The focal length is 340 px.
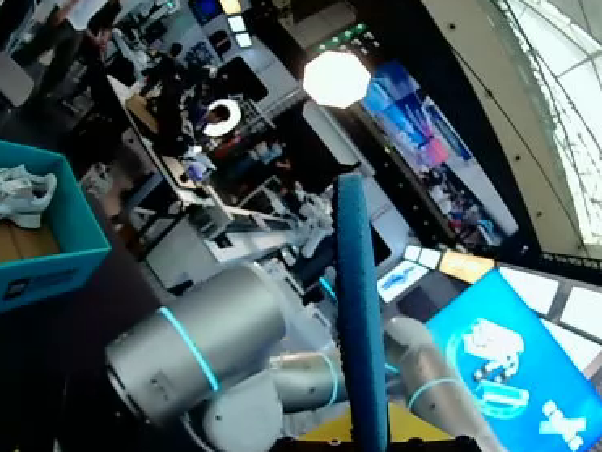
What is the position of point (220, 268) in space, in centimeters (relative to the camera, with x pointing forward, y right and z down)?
(252.7, -61.0, 29.9)

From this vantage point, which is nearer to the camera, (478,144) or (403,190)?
(478,144)

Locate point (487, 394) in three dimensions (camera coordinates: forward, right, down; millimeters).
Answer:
(1240, 823, 758)

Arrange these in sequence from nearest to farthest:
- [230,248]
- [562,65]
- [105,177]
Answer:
[105,177]
[230,248]
[562,65]

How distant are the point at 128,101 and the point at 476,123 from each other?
537.4 centimetres

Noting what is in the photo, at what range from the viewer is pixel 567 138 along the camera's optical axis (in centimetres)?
405.9

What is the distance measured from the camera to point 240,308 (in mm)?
311

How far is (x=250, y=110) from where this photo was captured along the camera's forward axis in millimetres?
5808

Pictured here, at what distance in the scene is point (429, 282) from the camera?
6.084 metres

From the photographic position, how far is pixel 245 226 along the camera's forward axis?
352.3 centimetres

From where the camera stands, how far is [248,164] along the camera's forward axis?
528.2 centimetres

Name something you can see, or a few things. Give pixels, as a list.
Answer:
- insole [360, 329]

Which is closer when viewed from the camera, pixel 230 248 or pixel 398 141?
pixel 230 248

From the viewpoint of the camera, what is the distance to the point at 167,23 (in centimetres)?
474.6

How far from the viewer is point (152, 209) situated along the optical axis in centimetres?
259.8

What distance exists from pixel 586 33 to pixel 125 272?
538.7cm

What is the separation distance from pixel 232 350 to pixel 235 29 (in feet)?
24.281

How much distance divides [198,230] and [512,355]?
2.235m
